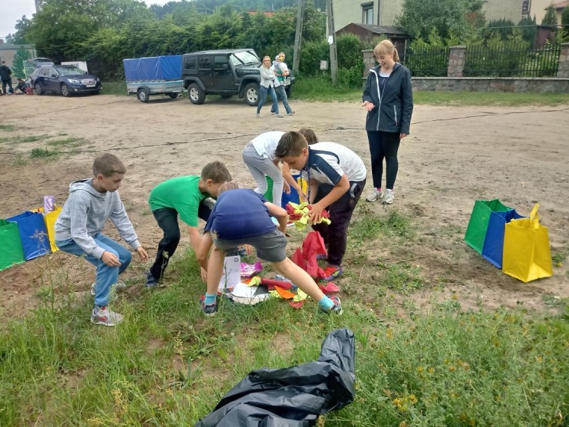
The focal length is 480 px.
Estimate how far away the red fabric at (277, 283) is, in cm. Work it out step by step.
Opposite edges: (260, 284), (292, 285)
Real size ≈ 26.5 cm
Size in the image = √((292 − 260)² + (285 − 284)²) = 32 px
Distance = focal length × real size ÷ size in the image = 480 × 26.5 ÷ 32 = 397.5 cm
